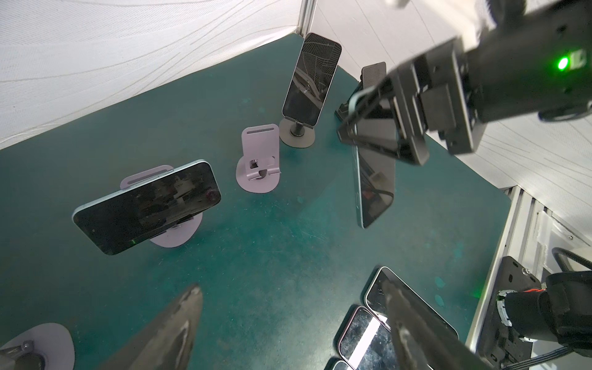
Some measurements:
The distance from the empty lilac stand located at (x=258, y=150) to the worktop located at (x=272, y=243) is 145 mm.
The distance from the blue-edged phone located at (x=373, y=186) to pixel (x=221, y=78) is 445 mm.
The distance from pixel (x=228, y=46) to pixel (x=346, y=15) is 338 mm.
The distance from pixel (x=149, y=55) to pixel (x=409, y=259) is 620 mm.
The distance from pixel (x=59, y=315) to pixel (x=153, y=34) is 438 mm.
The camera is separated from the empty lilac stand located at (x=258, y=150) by 326 mm.
